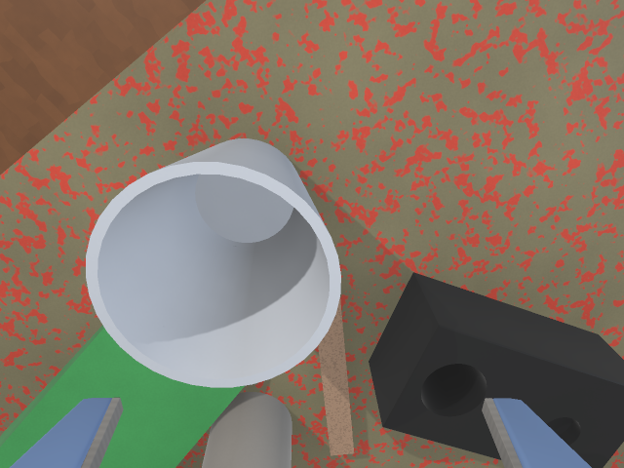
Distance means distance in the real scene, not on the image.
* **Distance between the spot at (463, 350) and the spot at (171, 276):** 109 mm
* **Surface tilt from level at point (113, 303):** 83°
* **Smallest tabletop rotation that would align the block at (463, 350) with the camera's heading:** 66°
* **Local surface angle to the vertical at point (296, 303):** 8°
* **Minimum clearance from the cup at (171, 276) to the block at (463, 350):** 52 mm
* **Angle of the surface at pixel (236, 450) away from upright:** 0°
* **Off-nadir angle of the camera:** 22°
